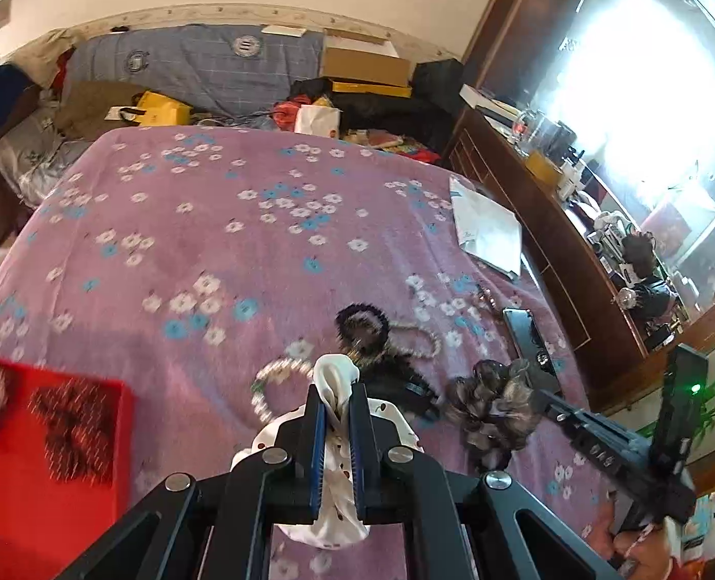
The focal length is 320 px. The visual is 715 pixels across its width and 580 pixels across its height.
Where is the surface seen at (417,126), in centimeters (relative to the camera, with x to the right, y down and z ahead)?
(26.0, -69.2, 119.1)

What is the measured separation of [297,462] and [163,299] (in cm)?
28.5

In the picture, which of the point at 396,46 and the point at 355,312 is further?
the point at 396,46

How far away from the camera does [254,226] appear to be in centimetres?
38.8

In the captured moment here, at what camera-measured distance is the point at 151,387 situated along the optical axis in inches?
9.10

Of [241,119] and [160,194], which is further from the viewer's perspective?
[241,119]

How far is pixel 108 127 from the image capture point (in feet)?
3.095

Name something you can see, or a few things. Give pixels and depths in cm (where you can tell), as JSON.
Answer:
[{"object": "red tray", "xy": [6, 481]}, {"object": "white cherry-print fabric scrunchie", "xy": [334, 379], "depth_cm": 11.6}]

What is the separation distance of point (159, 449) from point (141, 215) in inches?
11.85

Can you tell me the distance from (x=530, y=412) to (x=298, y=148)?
54.4 cm

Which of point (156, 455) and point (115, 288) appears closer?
point (156, 455)

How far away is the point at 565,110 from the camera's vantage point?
83.1cm

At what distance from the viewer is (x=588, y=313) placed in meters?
0.542

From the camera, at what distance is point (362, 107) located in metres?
1.066

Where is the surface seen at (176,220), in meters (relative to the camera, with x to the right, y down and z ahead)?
(-0.234, -0.095, 0.355)

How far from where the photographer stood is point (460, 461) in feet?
0.920

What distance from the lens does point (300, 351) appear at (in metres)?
0.305

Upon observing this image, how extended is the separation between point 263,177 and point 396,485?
47.8cm
